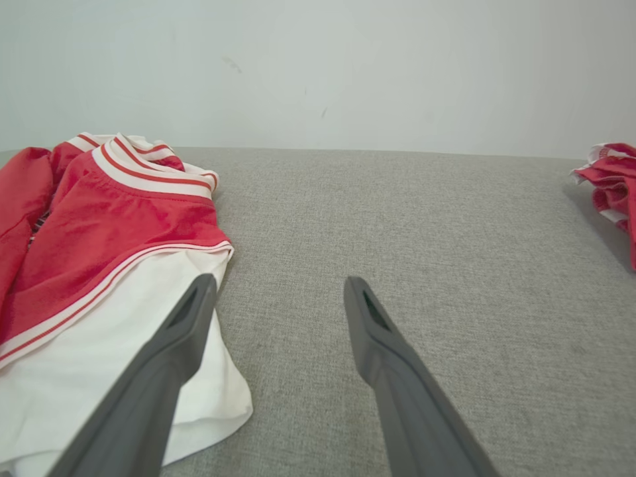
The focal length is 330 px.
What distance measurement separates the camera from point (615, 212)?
0.261m

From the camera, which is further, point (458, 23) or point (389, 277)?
point (458, 23)

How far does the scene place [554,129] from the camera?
0.580m

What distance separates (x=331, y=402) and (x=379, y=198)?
18.1 cm

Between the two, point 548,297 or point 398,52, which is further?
point 398,52

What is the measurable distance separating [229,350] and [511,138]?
0.615 m

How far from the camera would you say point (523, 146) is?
0.600 metres

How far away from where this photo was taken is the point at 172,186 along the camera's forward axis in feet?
0.757

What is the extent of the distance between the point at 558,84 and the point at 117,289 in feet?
2.192

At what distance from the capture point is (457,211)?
0.274 metres

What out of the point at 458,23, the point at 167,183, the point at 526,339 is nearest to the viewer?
the point at 526,339

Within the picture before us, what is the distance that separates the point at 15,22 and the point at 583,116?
1.031 metres

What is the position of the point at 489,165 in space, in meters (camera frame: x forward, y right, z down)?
(0.369, 0.183, -0.078)

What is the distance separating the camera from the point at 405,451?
0.217ft

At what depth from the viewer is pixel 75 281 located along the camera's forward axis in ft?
0.597

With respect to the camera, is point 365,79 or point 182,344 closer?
point 182,344

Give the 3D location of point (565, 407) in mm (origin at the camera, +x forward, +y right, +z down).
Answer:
(155, 111, 76)

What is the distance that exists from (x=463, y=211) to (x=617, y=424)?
16.3cm

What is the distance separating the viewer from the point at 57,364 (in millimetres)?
150

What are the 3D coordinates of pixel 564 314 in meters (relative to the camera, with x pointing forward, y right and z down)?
(0.193, 0.136, 0.042)

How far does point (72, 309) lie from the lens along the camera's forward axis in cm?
17.1

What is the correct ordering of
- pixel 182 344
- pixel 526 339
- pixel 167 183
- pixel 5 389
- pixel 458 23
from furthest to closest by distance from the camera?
pixel 458 23 → pixel 167 183 → pixel 526 339 → pixel 5 389 → pixel 182 344

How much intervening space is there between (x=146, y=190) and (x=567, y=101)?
644 millimetres
